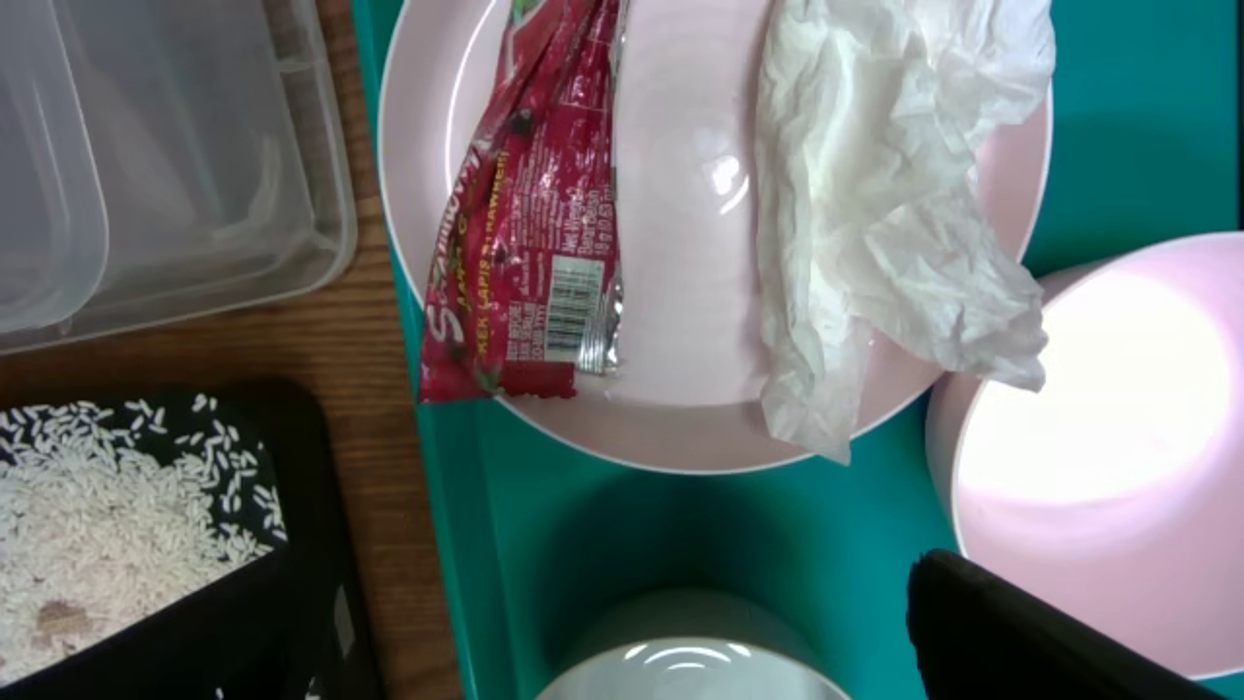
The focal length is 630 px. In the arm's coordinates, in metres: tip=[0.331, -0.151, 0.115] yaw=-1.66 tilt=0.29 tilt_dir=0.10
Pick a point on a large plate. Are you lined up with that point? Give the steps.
Large plate: at (671, 420)
Spot straight below the gripper: (640, 394)
Error right in the image ≈ 0.010 m
Error up in the image ≈ -0.007 m
Image right, in the arm's axes = (cos(yaw), sin(yaw)) = (cos(-1.66), sin(-1.66)) = (-0.089, -0.996)
Image up, in the arm's axes = (-sin(yaw), cos(yaw)) = (0.996, -0.089)
Move = error right × image right + error up × image up = 0.010 × (-0.089, -0.996) + (-0.007) × (0.996, -0.089) = (-0.008, -0.009) m
Target = tip + move = (0.331, -0.151) + (-0.008, -0.009) = (0.323, -0.160) m
Distance to move = √((-0.008)² + (-0.009)²) = 0.012 m
Lined up (within 0.02 m)? 0.012 < 0.02, so yes
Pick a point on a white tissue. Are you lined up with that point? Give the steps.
White tissue: at (897, 76)
Spot straight below the gripper: (640, 394)
Error right in the image ≈ 0.063 m
Error up in the image ≈ 0.090 m
Image right, in the arm's axes = (cos(yaw), sin(yaw)) = (cos(-1.66), sin(-1.66)) = (-0.089, -0.996)
Image up, in the arm's axes = (-sin(yaw), cos(yaw)) = (0.996, -0.089)
Move = error right × image right + error up × image up = 0.063 × (-0.089, -0.996) + 0.090 × (0.996, -0.089) = (0.084, -0.071) m
Target = tip + move = (0.331, -0.151) + (0.084, -0.071) = (0.415, -0.222) m
Distance to move = √(0.084² + (-0.071)²) = 0.110 m
Lined up (within 0.02 m)? 0.110 ≥ 0.02, so no
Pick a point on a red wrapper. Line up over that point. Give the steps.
Red wrapper: at (525, 290)
Spot straight below the gripper: (640, 394)
Error right in the image ≈ -0.034 m
Error up in the image ≈ 0.035 m
Image right, in the arm's axes = (cos(yaw), sin(yaw)) = (cos(-1.66), sin(-1.66)) = (-0.089, -0.996)
Image up, in the arm's axes = (-sin(yaw), cos(yaw)) = (0.996, -0.089)
Move = error right × image right + error up × image up = -0.034 × (-0.089, -0.996) + 0.035 × (0.996, -0.089) = (0.038, 0.031) m
Target = tip + move = (0.331, -0.151) + (0.038, 0.031) = (0.369, -0.120) m
Distance to move = √(0.038² + 0.031²) = 0.049 m
Already lined up (within 0.02 m)? 0.049 ≥ 0.02, so no
